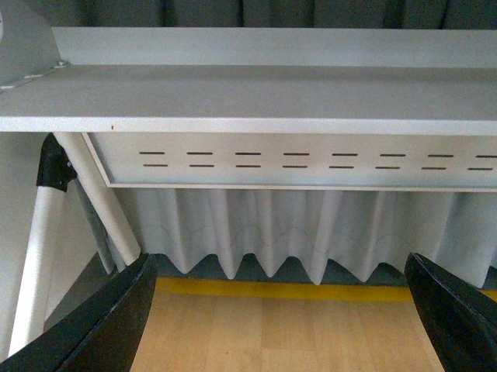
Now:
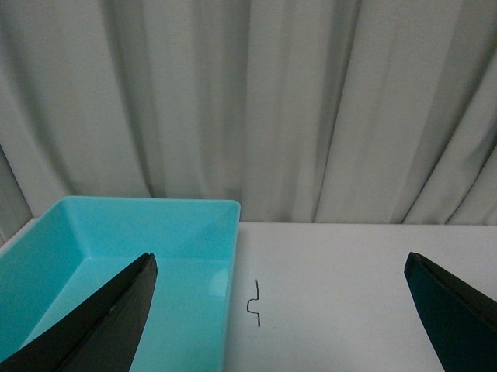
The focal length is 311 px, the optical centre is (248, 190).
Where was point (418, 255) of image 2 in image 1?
on the gripper
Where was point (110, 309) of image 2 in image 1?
on the gripper
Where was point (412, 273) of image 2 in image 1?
on the gripper
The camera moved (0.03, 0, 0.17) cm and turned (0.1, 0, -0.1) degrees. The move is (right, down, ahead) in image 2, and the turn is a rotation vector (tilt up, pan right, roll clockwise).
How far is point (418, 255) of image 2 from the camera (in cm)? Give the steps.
Match in image 1: it moves with the camera, so can't triangulate
Depth by eye ≈ 9.7 cm
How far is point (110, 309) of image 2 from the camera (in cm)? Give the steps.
Match in image 1: it moves with the camera, so can't triangulate
Depth by eye ≈ 7.2 cm
